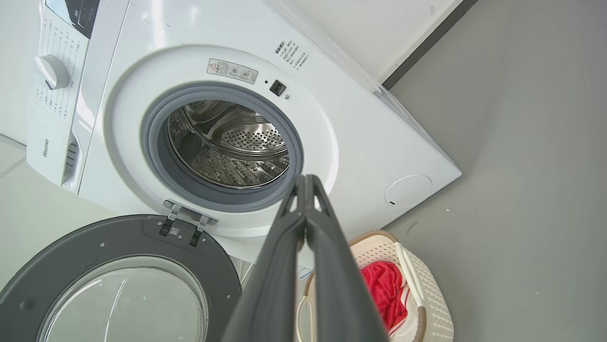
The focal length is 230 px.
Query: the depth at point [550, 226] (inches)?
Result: around 15.7 inches
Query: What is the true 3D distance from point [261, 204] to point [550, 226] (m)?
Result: around 0.596 metres
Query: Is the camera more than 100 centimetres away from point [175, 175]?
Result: no
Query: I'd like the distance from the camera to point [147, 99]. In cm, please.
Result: around 43.7 centimetres
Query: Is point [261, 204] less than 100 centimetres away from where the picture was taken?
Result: yes
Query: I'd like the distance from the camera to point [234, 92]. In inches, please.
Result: around 16.9 inches
